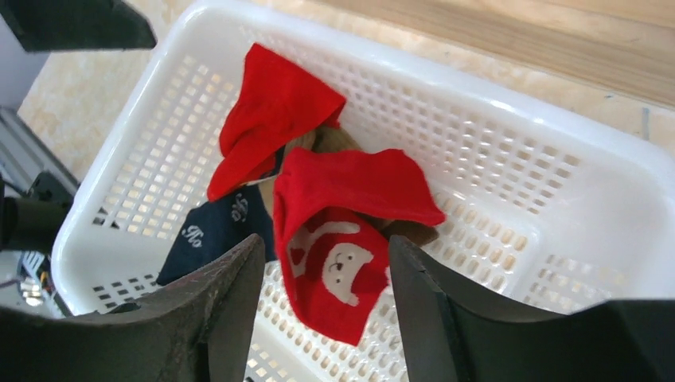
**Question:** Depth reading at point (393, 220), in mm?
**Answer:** around 240 mm

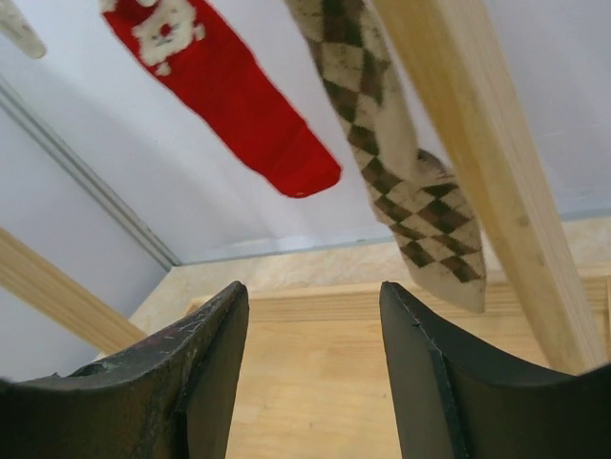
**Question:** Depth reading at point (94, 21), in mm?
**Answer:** around 601 mm

